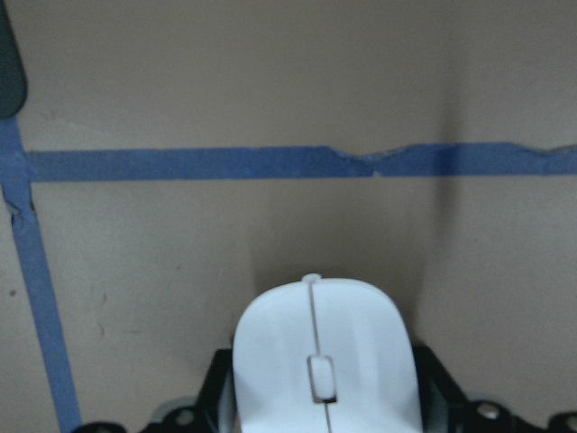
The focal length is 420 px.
> Let me know the depth of the mouse near (324,360). Give it in centimetres.
about 13.1 cm
> Say the depth of the point at (455,379). Give it in centimetres.
about 15.1 cm
> Now determine: the point at (85,418) or the point at (552,189), which is farther from the camera?
the point at (85,418)
> Tell me the distance from the viewpoint to the point at (288,247). Give it in centimetres.
about 14.0 cm
> What depth would a depth sensor at the camera report for the point at (397,291), in centimetres?
about 14.2 cm
> Let me know the depth of the point at (106,278). Give it in centimetres.
about 14.7 cm
